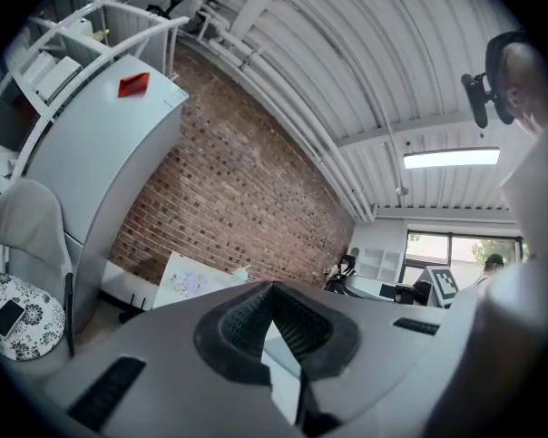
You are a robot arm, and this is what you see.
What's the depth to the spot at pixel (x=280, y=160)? About 1.65 metres
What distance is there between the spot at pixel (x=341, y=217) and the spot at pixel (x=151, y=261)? About 2.99 metres
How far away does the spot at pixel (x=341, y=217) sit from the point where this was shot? About 2.63 metres
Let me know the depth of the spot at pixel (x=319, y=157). About 1.85 metres
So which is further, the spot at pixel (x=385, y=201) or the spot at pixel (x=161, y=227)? The spot at pixel (x=385, y=201)
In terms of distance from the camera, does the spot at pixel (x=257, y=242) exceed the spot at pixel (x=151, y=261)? Yes
